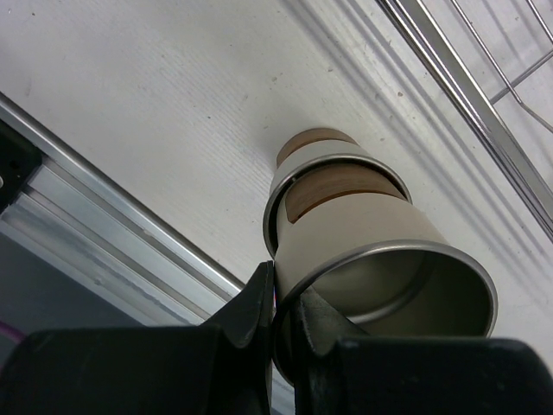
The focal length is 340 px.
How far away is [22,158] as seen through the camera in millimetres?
224

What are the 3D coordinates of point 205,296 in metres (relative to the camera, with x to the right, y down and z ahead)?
(-0.067, 0.072, 0.292)

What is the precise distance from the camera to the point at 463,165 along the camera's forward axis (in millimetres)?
250

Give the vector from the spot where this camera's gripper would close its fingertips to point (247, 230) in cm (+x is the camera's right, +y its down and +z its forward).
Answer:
(-2.7, -0.4, 11.9)

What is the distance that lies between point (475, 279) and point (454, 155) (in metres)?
0.151

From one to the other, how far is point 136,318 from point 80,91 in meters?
0.193

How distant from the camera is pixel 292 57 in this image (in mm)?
212

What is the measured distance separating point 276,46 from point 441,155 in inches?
5.45

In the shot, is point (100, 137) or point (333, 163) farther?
point (100, 137)

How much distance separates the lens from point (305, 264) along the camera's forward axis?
108mm

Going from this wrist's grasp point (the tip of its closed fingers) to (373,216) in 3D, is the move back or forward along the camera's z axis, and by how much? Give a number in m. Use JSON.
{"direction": "back", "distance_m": 0.039}

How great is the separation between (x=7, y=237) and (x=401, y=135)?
306 millimetres

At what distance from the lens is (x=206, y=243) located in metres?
0.271

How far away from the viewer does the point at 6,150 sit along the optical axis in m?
0.219

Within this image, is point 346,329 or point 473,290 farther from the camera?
point 473,290

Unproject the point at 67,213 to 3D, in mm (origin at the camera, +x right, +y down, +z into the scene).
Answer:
(-162, 0, 252)

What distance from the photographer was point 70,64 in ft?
0.684

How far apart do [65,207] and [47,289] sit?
0.276 ft

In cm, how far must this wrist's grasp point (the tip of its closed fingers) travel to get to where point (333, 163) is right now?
4.7

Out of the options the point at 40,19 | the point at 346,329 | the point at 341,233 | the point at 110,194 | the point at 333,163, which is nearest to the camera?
the point at 346,329

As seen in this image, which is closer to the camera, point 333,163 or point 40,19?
point 333,163

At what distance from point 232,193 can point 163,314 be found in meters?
0.134

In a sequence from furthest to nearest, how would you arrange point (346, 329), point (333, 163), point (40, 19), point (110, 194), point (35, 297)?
point (35, 297)
point (110, 194)
point (40, 19)
point (333, 163)
point (346, 329)

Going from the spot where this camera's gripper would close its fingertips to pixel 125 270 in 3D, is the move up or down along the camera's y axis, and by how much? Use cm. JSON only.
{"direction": "down", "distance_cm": 2.9}

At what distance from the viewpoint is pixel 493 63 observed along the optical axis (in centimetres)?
21.7

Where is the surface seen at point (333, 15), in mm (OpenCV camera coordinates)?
(30, -118, 203)

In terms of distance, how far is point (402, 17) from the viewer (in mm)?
205
